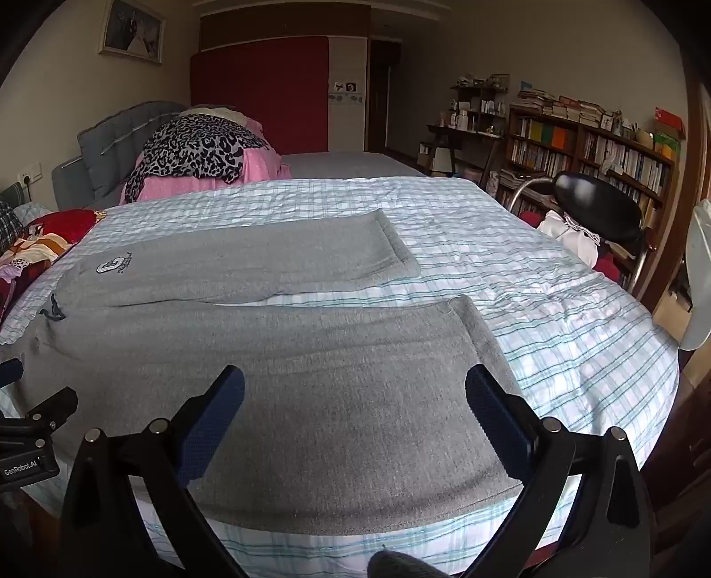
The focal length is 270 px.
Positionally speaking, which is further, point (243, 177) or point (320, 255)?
point (243, 177)

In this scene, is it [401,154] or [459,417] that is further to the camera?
[401,154]

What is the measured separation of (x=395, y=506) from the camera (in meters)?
0.138

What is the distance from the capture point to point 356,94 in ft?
10.440

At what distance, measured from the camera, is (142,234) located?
530mm

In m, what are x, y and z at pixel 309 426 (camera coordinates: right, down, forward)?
(-0.032, 0.102, 0.186)

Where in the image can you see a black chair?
[595, 209]

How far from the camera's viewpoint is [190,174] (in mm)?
925

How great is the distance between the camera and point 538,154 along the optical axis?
172.6 centimetres

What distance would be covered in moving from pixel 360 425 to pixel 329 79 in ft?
13.305

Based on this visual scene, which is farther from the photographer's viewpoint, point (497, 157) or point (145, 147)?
point (497, 157)

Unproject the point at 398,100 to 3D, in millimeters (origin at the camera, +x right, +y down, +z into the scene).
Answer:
(888, -3685, 4303)

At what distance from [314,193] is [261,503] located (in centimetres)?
67.8

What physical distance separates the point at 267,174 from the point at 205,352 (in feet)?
3.504

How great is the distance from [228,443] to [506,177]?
270.8 centimetres

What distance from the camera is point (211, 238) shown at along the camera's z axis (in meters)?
0.488

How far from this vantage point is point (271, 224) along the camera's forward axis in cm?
53.0

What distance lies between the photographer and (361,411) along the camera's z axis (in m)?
0.198
